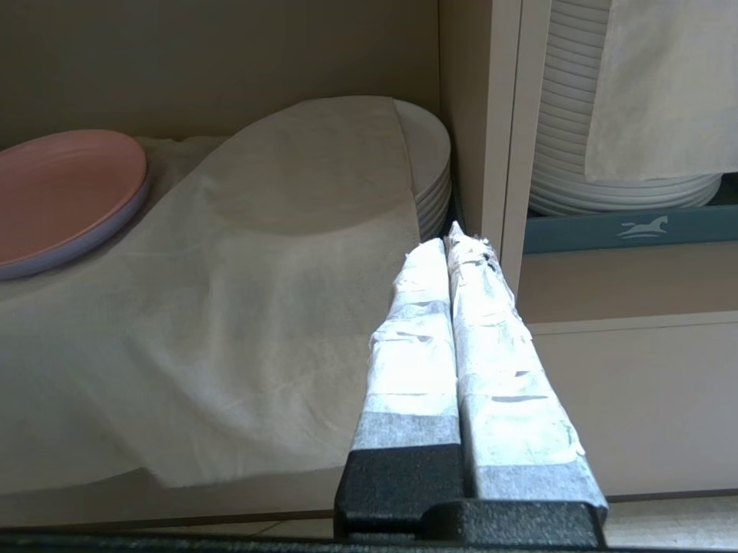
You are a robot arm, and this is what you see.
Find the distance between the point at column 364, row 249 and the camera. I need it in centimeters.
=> 38.5 centimeters.
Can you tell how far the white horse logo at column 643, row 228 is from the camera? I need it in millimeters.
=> 419 millimeters.
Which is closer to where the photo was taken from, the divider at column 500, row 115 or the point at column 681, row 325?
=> The divider at column 500, row 115.
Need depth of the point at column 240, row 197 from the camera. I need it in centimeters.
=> 43.9 centimeters.
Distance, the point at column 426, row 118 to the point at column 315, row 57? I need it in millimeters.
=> 175 millimeters.
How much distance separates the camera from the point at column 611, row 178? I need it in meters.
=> 0.388 meters.
